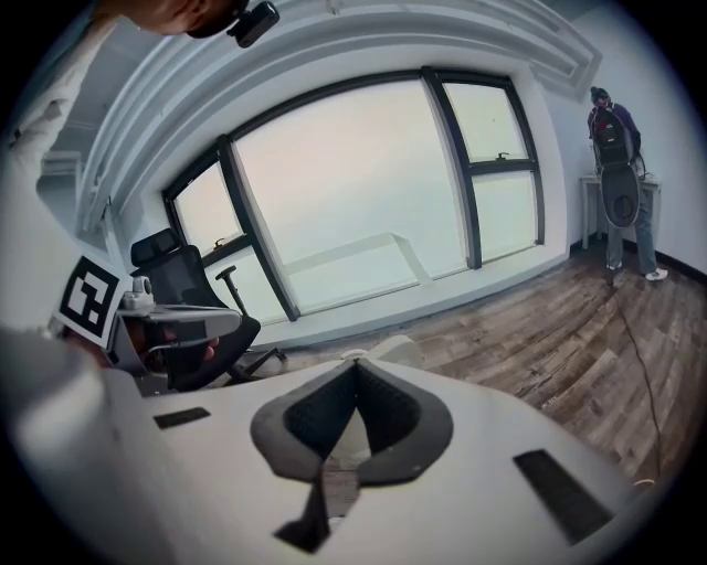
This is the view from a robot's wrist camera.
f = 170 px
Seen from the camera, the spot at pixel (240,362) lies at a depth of 118.2 cm.
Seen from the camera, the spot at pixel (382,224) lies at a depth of 123.9 cm.
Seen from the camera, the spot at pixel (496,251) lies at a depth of 126.9 cm.
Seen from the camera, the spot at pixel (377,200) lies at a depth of 117.6 cm.
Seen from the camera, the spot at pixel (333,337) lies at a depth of 118.1 cm.
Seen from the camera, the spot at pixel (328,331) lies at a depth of 117.2 cm.
